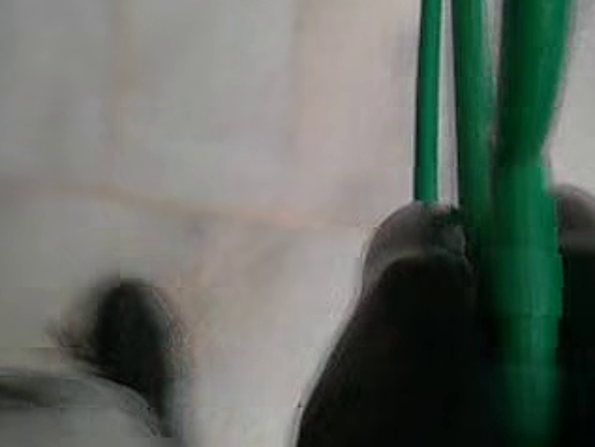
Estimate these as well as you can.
How far does the camera sit from point 64,156, in cm? A rough figure will do.
Answer: 63 centimeters
Give me the range from the camera to point 113,166. Measure in cm. A rough figure will do.
Answer: 63 centimeters
Compute the depth of point 175,83 in camera coordinates. Measure in cm. A rough figure will do.
Answer: 63 centimeters
Give me the range from the camera to point 96,192. Measure in cm. A rough figure will do.
Answer: 63 centimeters
how far between point 64,87 and point 96,192
Measure in cm. A rough figure will do.
Answer: 9 centimeters
